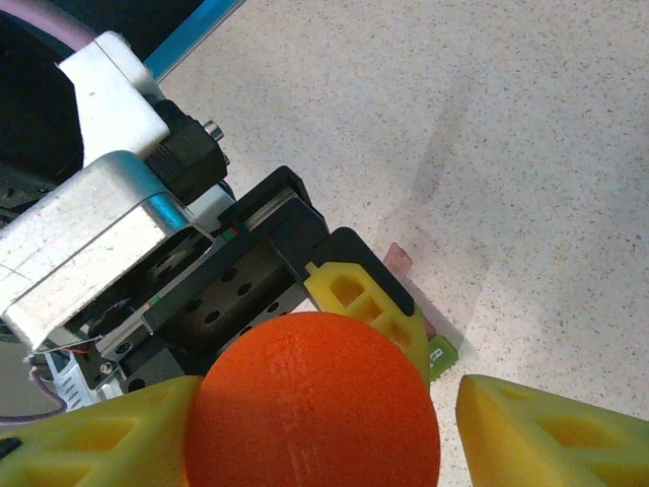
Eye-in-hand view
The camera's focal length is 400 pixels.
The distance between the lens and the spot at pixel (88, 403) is 48 cm.
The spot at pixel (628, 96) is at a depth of 40 cm.
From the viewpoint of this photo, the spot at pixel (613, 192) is 38 cm away.
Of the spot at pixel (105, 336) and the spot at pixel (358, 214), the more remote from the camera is the spot at pixel (358, 214).
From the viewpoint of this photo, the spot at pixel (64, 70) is 9 cm away.
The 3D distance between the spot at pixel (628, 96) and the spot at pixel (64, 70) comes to 49 cm.
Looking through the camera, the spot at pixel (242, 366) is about 8 cm away.
